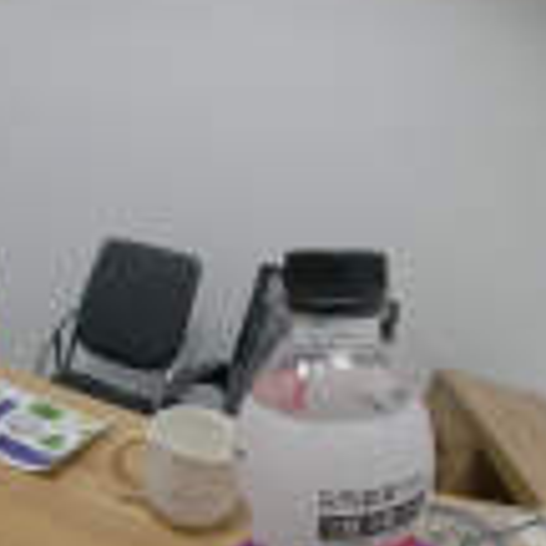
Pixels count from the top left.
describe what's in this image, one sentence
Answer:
A clear bottle with a black cap and a white label stands close to the camera by a speckled white mug and a colorful printed sheet on a wooden table, with dark chairs against a plain light wall behind.
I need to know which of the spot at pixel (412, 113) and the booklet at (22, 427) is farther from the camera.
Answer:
The spot at pixel (412, 113).
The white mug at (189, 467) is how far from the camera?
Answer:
Approx. 0.32 m.
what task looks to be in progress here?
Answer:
Possibly handling the items on a table
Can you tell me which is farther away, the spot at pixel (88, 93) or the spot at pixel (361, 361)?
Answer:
The spot at pixel (88, 93).
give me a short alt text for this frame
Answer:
Bottle and mug on a wooden table
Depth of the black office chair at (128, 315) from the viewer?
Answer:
Approx. 1.37 m.
